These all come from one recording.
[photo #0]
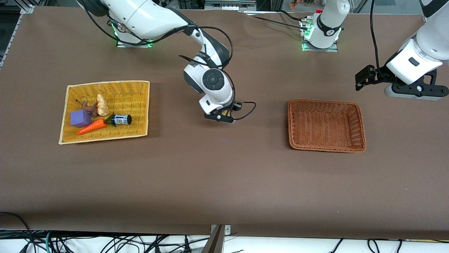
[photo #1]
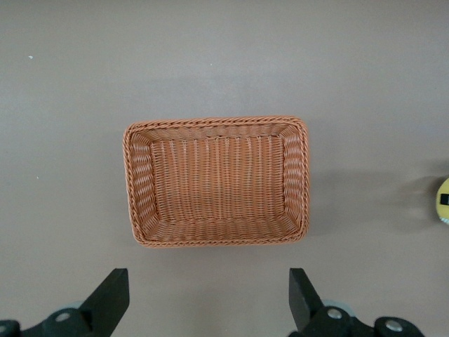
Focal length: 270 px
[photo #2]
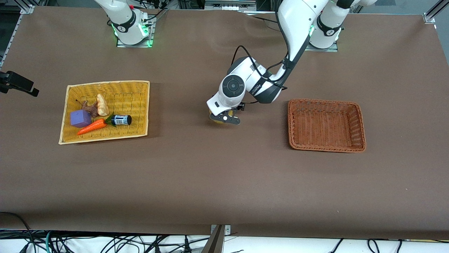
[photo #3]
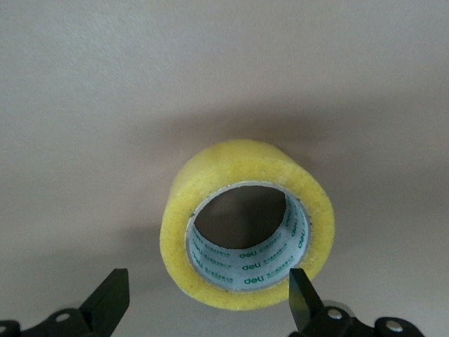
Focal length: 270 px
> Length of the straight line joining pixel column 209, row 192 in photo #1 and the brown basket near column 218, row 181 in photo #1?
1.2 in
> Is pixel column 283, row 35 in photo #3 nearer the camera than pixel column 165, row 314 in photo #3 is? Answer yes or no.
Yes
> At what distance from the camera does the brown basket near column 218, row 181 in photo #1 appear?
22.4 in
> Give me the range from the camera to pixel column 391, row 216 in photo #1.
23.0 in
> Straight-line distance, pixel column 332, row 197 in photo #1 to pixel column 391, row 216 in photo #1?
5.4 in
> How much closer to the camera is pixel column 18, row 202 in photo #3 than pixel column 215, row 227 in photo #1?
14.4 in
